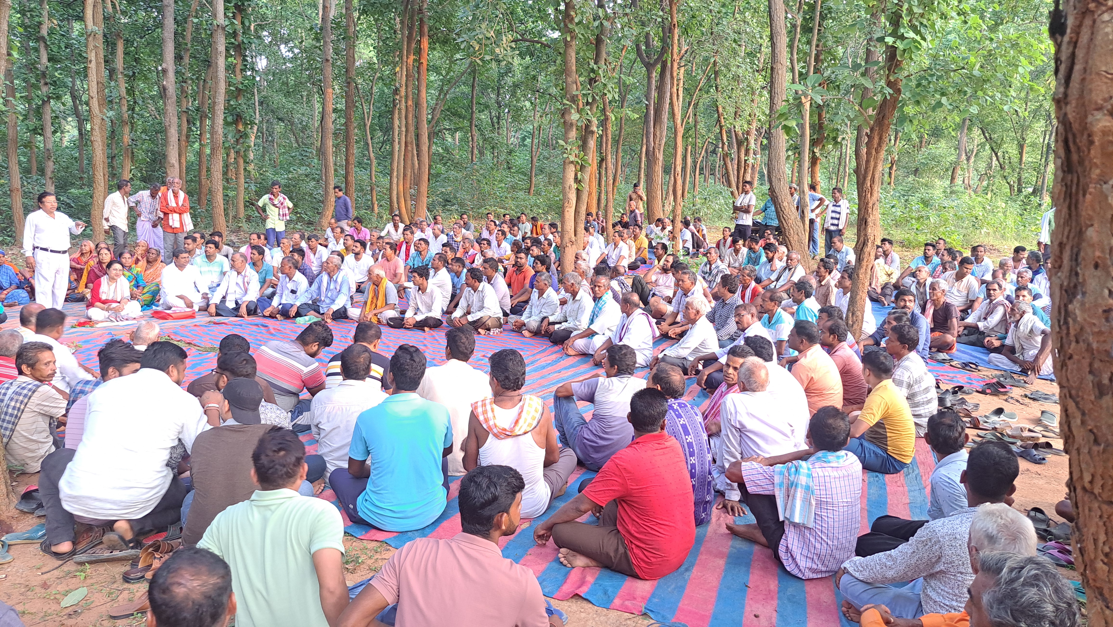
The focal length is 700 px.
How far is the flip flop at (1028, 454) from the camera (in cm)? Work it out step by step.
Edges: (1013, 447), (1046, 462)
True span: about 29.2 cm
Apparent span = sqrt((1046 - 1013)^2 + (462 - 447)^2) = 36 px
Distance from the camera = focal length * true span / apparent span = 700 * 29.2 / 36 = 567.8 cm
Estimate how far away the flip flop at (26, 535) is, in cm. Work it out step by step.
Edges: (0, 540), (45, 525)
True span: about 29.3 cm
Apparent span = sqrt((45 - 0)^2 + (540 - 525)^2) = 47 px
Distance from the camera = focal length * true span / apparent span = 700 * 29.3 / 47 = 436.4 cm
